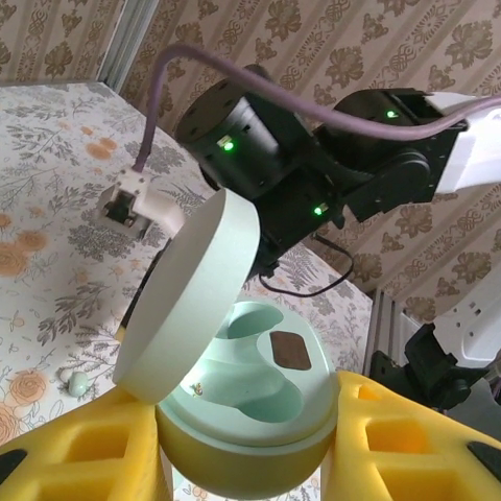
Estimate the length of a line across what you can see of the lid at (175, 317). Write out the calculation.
True span: about 4.4 cm
Edge pixels: (131, 392), (245, 199)
Apparent span = sqrt((245 - 131)^2 + (392 - 199)^2) = 224 px
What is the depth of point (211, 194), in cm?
74.4
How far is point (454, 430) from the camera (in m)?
0.066
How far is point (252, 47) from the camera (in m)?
0.763
